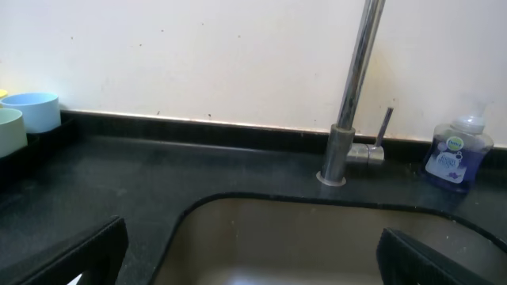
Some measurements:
(1) If someone viewed this photo upside down, would the tap @ (352, 95) look lower than the blue soap bottle @ (455, 155) to them?
(A) no (B) yes
Solution: B
(2) Would pushing the blue soap bottle @ (455, 155) toward the gripper mean moving it rightward in the camera's view?
(A) yes (B) no
Solution: B
(3) Going left to right through the image, is the tap @ (352, 95) the first of the tap @ (352, 95) and the blue soap bottle @ (455, 155) you would count?
(A) yes (B) no
Solution: A
(4) From the camera's view, to sweep the tap @ (352, 95) away from the gripper, do you sweep to the right?
(A) no (B) yes
Solution: B
